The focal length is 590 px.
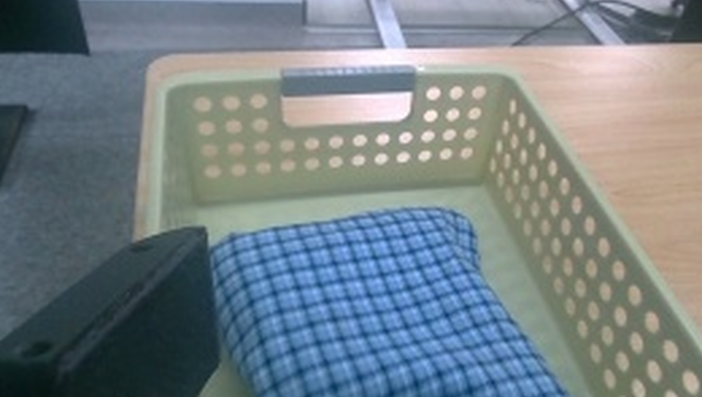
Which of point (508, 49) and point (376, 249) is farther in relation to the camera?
point (508, 49)

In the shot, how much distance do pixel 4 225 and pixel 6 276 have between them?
138mm

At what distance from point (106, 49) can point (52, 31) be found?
454mm

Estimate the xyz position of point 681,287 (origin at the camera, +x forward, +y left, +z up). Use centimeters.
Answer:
(34.5, -20.9, -5.6)

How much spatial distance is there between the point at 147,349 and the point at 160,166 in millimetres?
218

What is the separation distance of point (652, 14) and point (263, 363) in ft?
7.557

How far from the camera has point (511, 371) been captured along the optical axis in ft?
0.821

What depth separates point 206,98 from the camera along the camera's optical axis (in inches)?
13.36

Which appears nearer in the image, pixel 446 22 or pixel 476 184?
pixel 476 184

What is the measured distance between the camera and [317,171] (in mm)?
381

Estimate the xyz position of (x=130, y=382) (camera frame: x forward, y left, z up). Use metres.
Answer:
(0.072, 0.026, -0.022)

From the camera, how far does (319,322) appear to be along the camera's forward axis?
0.259 meters

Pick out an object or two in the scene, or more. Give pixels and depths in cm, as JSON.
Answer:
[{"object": "folded blue checked cloth", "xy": [395, 357], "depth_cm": 24.7}, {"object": "basket", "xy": [649, 347], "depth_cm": 24.2}]

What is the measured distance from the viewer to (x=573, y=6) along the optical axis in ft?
7.088

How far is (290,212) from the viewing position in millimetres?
377

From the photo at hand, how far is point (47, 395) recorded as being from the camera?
0.060 m

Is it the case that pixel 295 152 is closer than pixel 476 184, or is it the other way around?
pixel 295 152

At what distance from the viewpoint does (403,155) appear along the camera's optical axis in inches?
15.27
